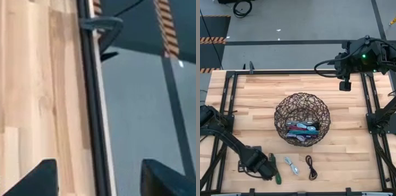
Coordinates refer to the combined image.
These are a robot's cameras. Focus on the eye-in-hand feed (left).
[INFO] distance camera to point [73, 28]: 2.5 feet
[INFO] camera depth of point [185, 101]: 7.1 feet
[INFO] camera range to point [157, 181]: 0.3 feet
